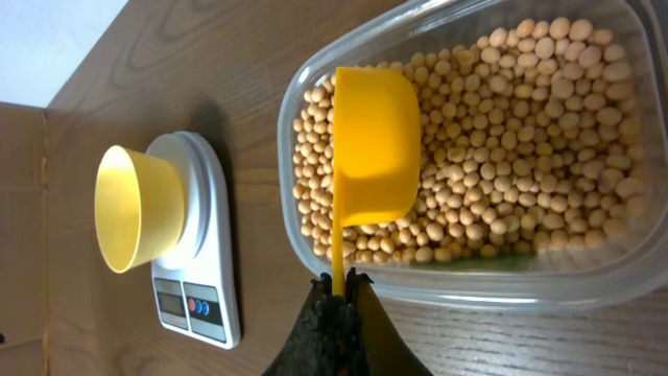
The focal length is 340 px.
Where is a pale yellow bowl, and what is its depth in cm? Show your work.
Position in the image: (140, 202)
Edge pixels: (139, 153), (139, 264)
Span in pixels = 264 − 153 = 111 px
Actual span ≈ 10.0 cm
Depth = focal length × actual span ÷ span in pixels = 340 × 10.0 ÷ 111 = 30.6 cm
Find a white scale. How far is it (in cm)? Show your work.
Position in the image: (191, 272)
Edge pixels: (179, 131), (199, 339)
Span in pixels = √((199 − 179)² + (339 − 131)²) = 209 px
Actual span ≈ 21.7 cm
Depth = focal length × actual span ÷ span in pixels = 340 × 21.7 ÷ 209 = 35.3 cm
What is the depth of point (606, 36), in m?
0.117
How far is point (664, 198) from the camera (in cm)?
9.8
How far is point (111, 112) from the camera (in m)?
0.573
